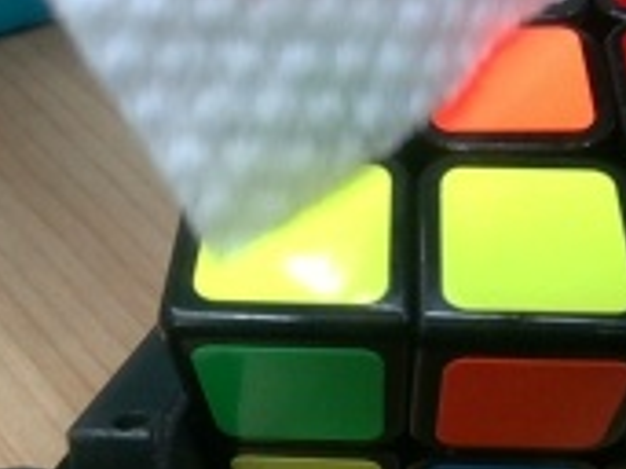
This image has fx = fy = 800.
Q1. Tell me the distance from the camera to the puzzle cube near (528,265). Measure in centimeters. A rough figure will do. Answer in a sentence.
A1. It's roughly 5 cm from the lens.

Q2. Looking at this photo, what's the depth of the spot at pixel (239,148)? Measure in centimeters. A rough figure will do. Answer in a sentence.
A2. It's about 6 cm away.

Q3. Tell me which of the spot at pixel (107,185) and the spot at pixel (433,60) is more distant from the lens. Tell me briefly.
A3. Probably the spot at pixel (107,185).

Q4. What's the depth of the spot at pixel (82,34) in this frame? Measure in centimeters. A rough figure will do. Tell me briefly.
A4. About 6 cm.

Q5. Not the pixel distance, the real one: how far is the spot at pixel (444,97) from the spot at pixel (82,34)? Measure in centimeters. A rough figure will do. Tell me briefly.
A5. roughly 3 cm

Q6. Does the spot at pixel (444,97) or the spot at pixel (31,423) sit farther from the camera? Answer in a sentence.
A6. The spot at pixel (31,423) lies farther out.

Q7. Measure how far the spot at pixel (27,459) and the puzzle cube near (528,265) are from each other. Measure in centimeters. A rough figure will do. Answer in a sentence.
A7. My estimate is 11 cm.

